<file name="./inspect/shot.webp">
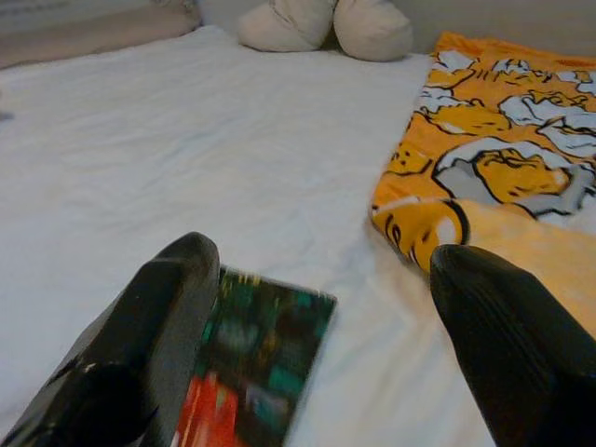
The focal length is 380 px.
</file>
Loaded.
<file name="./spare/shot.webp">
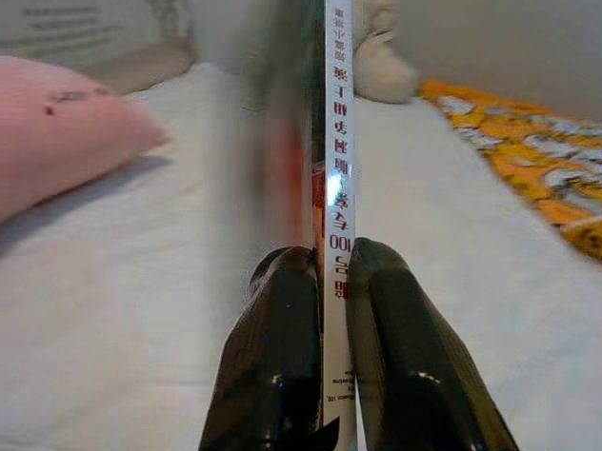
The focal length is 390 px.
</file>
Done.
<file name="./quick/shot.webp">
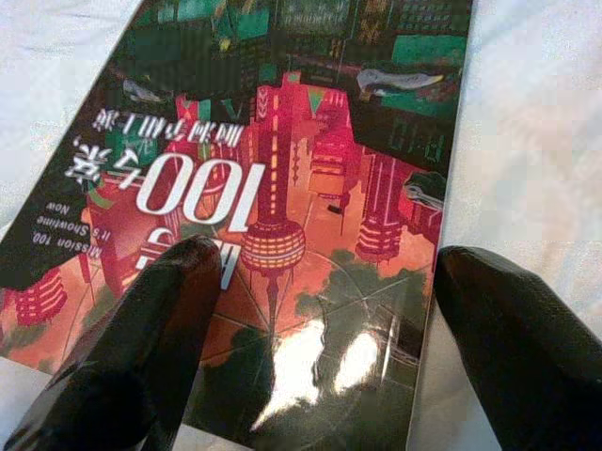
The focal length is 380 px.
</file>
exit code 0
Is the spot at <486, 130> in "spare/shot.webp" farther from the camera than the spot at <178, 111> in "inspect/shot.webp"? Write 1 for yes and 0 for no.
1
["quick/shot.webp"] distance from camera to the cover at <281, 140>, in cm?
12.4 centimeters
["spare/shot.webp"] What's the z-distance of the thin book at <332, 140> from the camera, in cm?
9.8 centimeters
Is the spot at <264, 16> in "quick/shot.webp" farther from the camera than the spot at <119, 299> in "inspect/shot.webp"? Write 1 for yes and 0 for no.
1
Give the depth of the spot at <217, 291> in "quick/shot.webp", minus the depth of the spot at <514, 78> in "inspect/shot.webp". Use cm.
-69.0 centimeters
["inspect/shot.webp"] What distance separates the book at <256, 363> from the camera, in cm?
24.3 centimeters
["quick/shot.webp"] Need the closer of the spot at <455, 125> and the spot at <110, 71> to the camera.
the spot at <455, 125>
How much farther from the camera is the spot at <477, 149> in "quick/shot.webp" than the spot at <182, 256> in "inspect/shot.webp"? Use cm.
3.3 centimeters
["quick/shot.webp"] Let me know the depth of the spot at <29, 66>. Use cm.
17.4 centimeters
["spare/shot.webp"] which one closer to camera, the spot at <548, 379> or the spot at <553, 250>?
the spot at <548, 379>
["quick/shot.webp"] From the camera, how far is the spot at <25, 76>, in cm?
17.1 centimeters
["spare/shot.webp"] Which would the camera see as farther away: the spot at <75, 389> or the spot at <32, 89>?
the spot at <32, 89>
